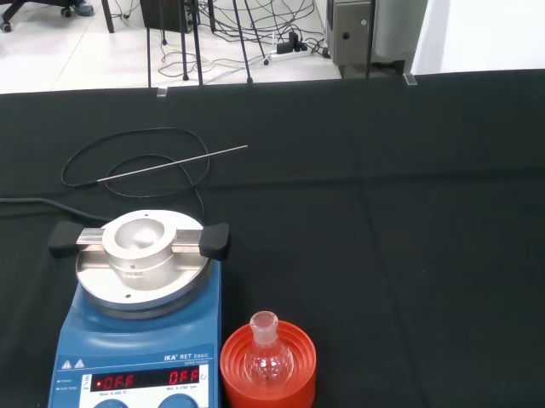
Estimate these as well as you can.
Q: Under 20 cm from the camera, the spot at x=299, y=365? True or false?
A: False
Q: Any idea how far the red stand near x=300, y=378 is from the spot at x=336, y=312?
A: 12.6 cm
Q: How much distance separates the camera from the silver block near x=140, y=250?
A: 53.3 cm
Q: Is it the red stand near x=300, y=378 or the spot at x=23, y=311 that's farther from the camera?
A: The spot at x=23, y=311
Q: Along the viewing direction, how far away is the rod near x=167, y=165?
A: 84.3 cm
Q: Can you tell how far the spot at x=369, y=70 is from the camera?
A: 239.0 cm
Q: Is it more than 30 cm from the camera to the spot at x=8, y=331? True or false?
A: True
